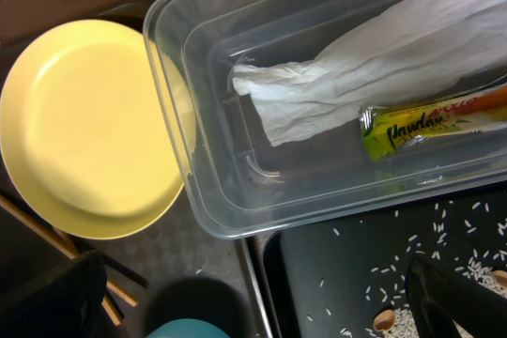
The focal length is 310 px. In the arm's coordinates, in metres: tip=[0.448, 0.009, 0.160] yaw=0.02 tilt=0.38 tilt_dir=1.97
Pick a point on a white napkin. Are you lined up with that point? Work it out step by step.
White napkin: pixel (435, 40)
Where the gripper would land: (271, 224)
Offset right in the picture ~ 0.106 m
Offset up in the picture ~ 0.115 m
Picture right, in the arm's axes = (cos(yaw), sin(yaw)) = (cos(0.02), sin(0.02)) = (1.000, 0.020)
Picture up, in the arm's axes = (-sin(yaw), cos(yaw)) = (-0.020, 1.000)
Move = offset right * picture right + offset up * picture up = 0.106 * (1.000, 0.020) + 0.115 * (-0.020, 1.000) = (0.104, 0.117) m
Target = tip + move = (0.448, 0.009) + (0.104, 0.117) = (0.552, 0.126) m
Length of the move = sqrt(0.104**2 + 0.117**2) = 0.157 m
Lined up (within 0.02 m)? 0.157 >= 0.02, so no
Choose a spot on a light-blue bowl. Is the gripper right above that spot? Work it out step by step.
Light-blue bowl: pixel (180, 324)
Where the gripper would land: (271, 224)
Offset right in the picture ~ -0.088 m
Offset up in the picture ~ -0.119 m
Picture right, in the arm's axes = (cos(yaw), sin(yaw)) = (cos(0.02), sin(0.02)) = (1.000, 0.020)
Picture up, in the arm's axes = (-sin(yaw), cos(yaw)) = (-0.020, 1.000)
Move = offset right * picture right + offset up * picture up = -0.088 * (1.000, 0.020) + (-0.119) * (-0.020, 1.000) = (-0.086, -0.121) m
Target = tip + move = (0.448, 0.009) + (-0.086, -0.121) = (0.362, -0.112) m
Length of the move = sqrt((-0.086)**2 + (-0.121)**2) = 0.148 m
Lined up (within 0.02 m)? 0.148 >= 0.02, so no
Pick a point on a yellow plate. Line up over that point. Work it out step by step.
Yellow plate: pixel (88, 155)
Where the gripper would land: (271, 224)
Offset right in the picture ~ -0.177 m
Offset up in the picture ~ 0.032 m
Picture right, in the arm's axes = (cos(yaw), sin(yaw)) = (cos(0.02), sin(0.02)) = (1.000, 0.020)
Picture up, in the arm's axes = (-sin(yaw), cos(yaw)) = (-0.020, 1.000)
Move = offset right * picture right + offset up * picture up = -0.177 * (1.000, 0.020) + 0.032 * (-0.020, 1.000) = (-0.178, 0.028) m
Target = tip + move = (0.448, 0.009) + (-0.178, 0.028) = (0.270, 0.037) m
Length of the move = sqrt((-0.178)**2 + 0.028**2) = 0.180 m
Lined up before the move (within 0.02 m)? 0.180 >= 0.02, so no
